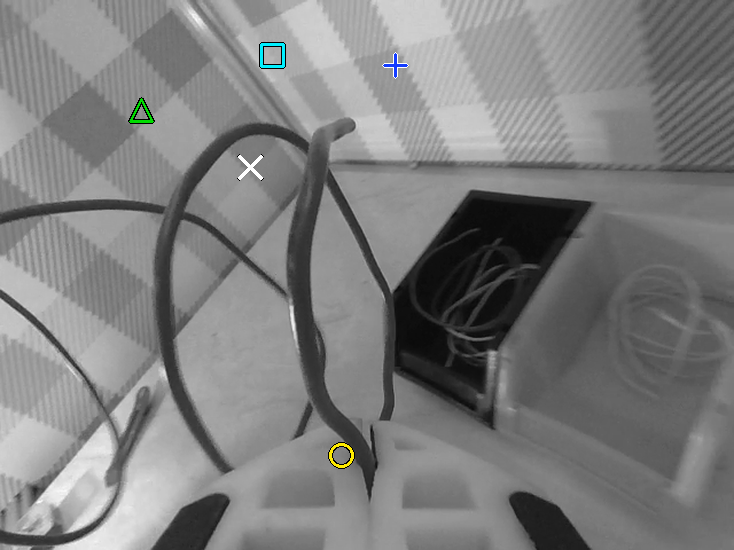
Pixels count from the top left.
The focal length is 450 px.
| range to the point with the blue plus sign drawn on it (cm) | 56.1 |
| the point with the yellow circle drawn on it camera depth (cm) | 7.6 |
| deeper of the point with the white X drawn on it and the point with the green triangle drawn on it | point with the white X drawn on it |
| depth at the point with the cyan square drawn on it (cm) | 71.0 |
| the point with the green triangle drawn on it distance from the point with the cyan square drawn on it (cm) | 22.2 |
